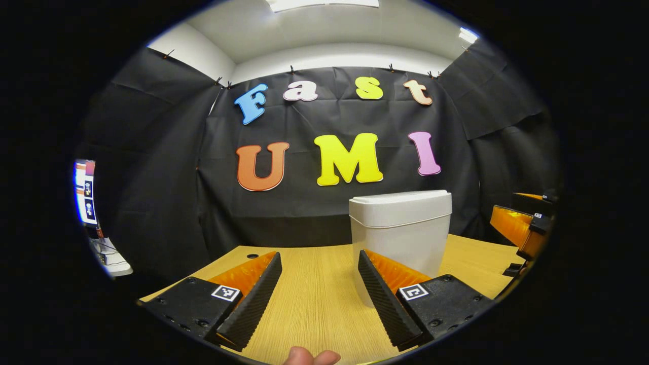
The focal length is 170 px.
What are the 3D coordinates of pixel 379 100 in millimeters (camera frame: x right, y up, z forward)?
(347, 598, 838)

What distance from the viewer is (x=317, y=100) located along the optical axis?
2.739ft

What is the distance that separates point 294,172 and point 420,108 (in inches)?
35.80

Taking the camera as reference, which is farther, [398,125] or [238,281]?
[398,125]

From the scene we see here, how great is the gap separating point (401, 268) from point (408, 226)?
0.160 metres

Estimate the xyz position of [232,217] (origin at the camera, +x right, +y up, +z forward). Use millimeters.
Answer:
(-488, -195, 761)

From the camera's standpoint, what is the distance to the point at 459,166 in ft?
2.266

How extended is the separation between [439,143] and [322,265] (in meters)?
0.950

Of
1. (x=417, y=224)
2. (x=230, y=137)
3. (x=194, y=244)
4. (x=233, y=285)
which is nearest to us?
(x=233, y=285)

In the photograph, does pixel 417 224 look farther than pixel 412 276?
Yes

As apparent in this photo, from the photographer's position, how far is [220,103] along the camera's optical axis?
31.62 inches

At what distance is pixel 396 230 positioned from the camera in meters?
0.233

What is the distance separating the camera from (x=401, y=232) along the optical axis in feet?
0.764

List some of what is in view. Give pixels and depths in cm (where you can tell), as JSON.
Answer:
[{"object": "lit screen", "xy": [85, 192]}, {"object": "white desktop garbage bin", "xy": [400, 230], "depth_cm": 23.3}, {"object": "wooden table", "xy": [314, 299], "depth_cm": 31.7}]

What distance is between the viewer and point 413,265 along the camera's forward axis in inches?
9.28

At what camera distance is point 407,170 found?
76.4 cm

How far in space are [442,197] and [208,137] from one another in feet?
3.648

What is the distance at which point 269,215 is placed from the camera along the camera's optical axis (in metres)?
0.768
